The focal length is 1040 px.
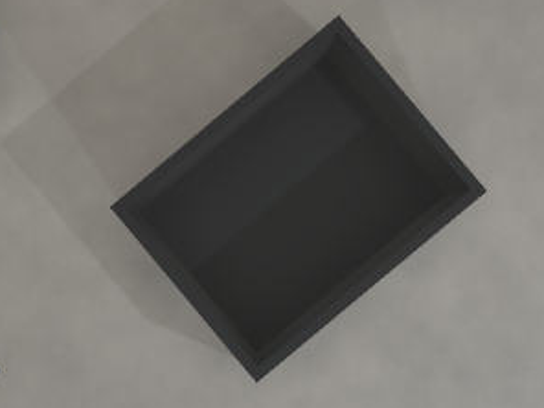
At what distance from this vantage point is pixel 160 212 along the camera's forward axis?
703 mm

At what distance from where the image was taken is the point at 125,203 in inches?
24.61

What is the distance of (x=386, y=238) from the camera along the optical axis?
70.7 cm

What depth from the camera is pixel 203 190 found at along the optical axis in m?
0.70

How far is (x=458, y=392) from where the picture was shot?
2.322 ft

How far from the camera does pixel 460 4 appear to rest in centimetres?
71.7

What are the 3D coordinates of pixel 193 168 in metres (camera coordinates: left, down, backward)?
(0.053, -0.024, -0.705)

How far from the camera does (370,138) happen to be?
709 millimetres

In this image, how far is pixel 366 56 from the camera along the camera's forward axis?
0.63m

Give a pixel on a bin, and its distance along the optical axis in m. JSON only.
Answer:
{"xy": [298, 199], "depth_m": 0.706}
